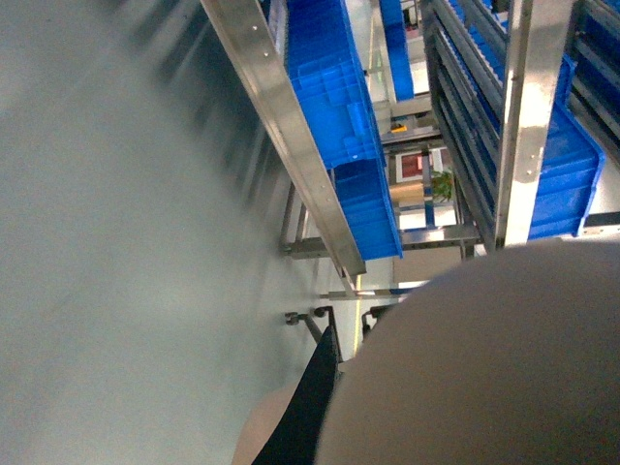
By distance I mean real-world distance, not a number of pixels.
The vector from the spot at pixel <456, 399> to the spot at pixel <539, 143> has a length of 102.6 centimetres.
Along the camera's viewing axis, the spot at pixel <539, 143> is 92.2 centimetres out.
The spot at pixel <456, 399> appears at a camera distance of 6.3 centimetres.
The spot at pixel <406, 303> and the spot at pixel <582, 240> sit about 3.8 centimetres from each other.
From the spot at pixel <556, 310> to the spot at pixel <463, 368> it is 1.9 centimetres.
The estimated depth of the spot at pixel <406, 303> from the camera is 8.4 centimetres.
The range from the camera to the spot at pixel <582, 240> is 7.9 centimetres.
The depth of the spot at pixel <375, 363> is 7.8 centimetres.
